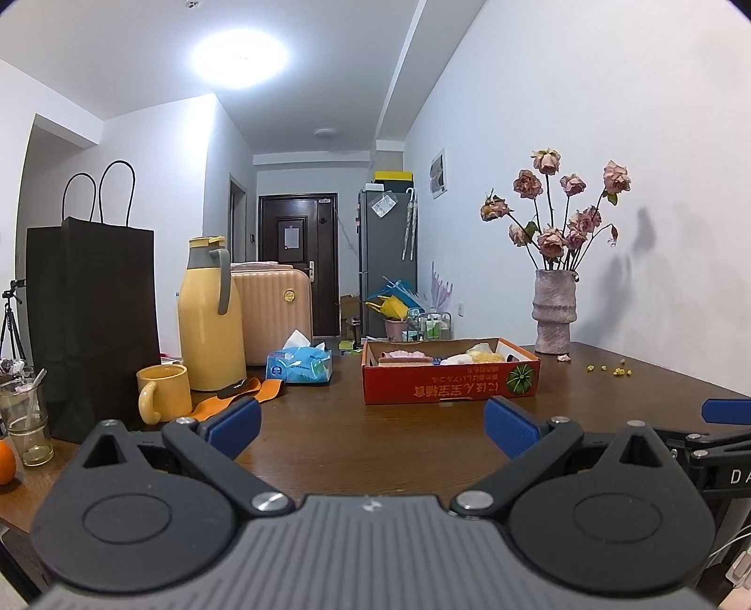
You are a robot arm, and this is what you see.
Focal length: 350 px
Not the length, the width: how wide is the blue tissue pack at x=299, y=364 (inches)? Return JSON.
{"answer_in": 4.9}
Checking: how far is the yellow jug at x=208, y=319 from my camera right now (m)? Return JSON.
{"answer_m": 0.616}
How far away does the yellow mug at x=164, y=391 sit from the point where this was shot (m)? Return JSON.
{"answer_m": 0.467}
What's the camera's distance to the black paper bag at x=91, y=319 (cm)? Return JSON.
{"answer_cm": 36.6}
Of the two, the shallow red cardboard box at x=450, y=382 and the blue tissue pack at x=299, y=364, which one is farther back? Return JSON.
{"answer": "blue tissue pack"}
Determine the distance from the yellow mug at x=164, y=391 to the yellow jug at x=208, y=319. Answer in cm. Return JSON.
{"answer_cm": 18.5}
